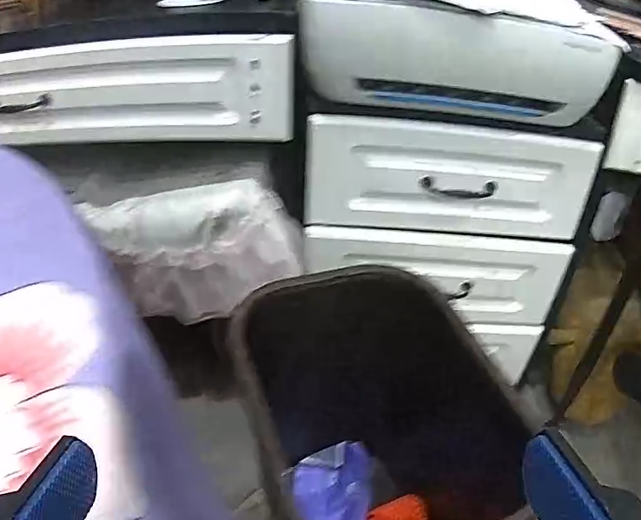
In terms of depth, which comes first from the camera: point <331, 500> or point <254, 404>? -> Point <254, 404>
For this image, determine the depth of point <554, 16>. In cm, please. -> 56.3 cm
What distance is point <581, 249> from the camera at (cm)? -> 81.3 cm
